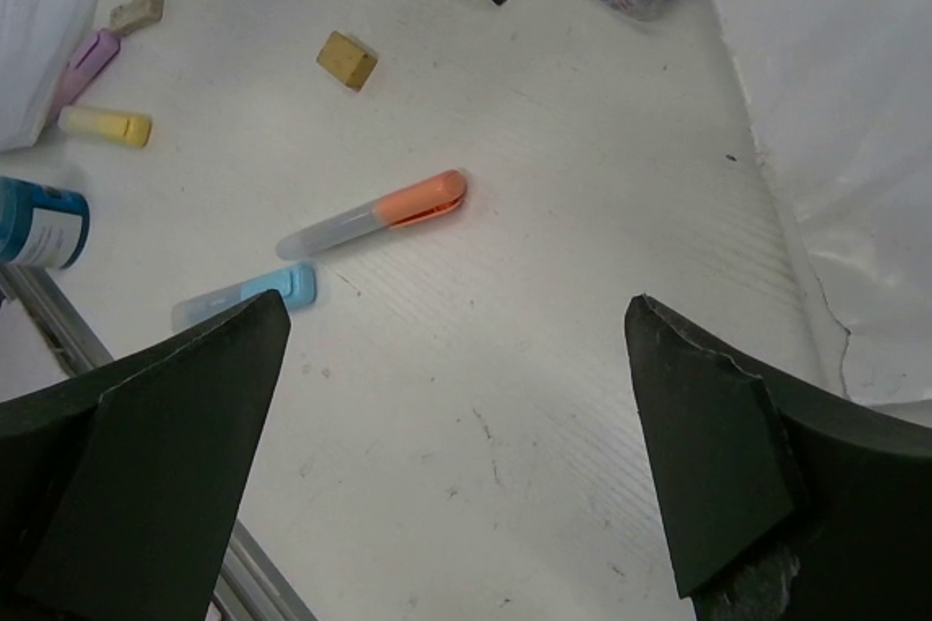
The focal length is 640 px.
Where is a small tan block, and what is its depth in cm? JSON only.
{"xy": [347, 59], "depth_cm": 36.4}
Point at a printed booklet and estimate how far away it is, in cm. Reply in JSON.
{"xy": [872, 85], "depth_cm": 21.6}
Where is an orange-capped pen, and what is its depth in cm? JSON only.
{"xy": [376, 212], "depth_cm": 32.6}
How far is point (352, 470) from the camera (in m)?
0.333
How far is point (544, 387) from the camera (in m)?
0.286
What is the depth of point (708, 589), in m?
0.099
